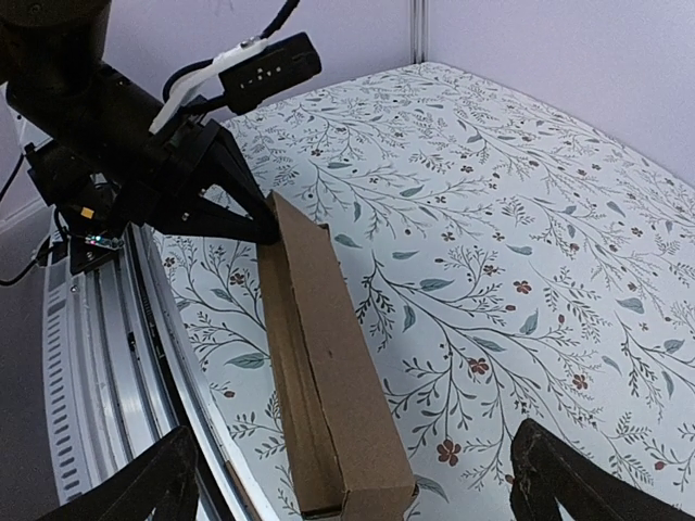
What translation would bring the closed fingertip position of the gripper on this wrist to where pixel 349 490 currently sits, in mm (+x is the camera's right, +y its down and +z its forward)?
(-1, 41, 37)

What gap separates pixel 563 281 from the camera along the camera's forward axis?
31.8 cm

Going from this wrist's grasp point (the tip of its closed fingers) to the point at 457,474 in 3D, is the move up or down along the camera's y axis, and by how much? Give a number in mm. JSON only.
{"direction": "down", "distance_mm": 93}

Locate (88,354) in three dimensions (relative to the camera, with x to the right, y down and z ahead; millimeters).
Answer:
(-252, 93, 289)

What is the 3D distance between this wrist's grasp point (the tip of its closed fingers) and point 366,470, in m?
0.06

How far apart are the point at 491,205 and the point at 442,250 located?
0.10m

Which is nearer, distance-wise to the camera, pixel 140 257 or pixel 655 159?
pixel 140 257

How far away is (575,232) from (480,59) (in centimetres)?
52.6

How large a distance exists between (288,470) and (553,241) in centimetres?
33.4

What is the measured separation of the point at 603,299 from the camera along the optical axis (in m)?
0.30

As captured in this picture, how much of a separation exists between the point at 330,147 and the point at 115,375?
401 mm

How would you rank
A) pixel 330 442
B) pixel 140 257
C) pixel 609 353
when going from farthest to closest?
pixel 140 257, pixel 609 353, pixel 330 442

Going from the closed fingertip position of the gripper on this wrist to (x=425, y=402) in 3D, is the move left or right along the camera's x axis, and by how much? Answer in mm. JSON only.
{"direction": "right", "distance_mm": 54}

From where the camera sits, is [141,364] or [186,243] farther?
[186,243]

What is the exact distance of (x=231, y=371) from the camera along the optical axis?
281 millimetres

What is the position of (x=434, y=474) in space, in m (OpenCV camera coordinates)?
(0.057, 0.145, 0.215)

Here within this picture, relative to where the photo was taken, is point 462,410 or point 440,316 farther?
point 440,316

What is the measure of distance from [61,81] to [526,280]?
14.87 inches

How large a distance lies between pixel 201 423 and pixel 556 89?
75.3cm

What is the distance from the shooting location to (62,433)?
233 millimetres

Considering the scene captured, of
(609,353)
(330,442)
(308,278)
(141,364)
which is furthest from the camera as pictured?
(141,364)

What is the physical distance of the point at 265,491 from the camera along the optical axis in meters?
0.21

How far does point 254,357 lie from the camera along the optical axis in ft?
0.95

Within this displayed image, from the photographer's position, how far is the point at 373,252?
363 millimetres

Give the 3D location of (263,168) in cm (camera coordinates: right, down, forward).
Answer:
(-11.8, -12.3, 48.8)

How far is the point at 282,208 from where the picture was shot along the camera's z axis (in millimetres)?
239

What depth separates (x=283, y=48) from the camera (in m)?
0.16
